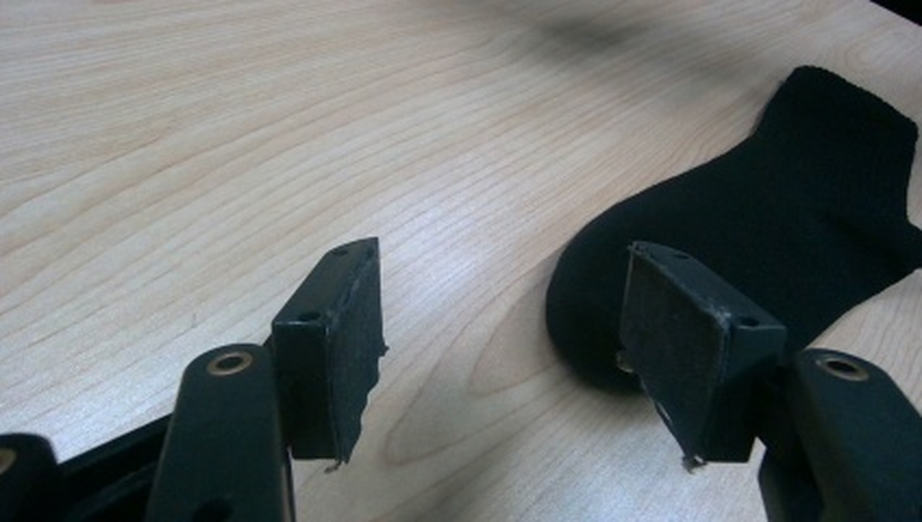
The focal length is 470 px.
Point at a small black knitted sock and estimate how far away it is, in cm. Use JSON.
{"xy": [786, 212], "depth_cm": 19.6}
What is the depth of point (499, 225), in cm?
16.7
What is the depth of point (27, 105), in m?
0.157
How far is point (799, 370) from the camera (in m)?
0.065
